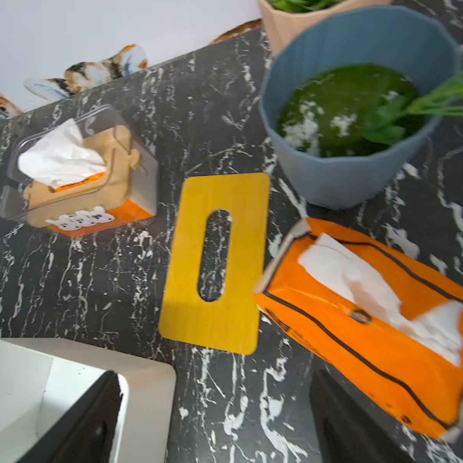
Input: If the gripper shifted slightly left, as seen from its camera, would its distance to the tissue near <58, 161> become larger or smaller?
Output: Smaller
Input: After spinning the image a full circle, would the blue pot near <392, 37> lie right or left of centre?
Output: Right
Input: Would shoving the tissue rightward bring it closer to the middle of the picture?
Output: Yes
